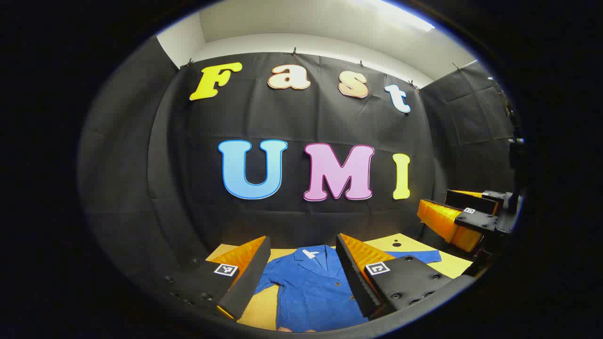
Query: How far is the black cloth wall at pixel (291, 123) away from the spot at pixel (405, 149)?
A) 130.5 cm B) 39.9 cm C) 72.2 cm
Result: C
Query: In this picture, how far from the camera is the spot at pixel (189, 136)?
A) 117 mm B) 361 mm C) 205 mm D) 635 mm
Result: D
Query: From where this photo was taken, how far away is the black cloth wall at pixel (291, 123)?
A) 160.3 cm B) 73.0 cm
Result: B
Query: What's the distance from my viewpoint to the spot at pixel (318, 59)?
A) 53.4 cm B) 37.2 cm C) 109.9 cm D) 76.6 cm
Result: D
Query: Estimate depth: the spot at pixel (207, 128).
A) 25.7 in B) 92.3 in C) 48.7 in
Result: A
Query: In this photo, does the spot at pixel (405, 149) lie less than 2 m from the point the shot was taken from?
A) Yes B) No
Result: A
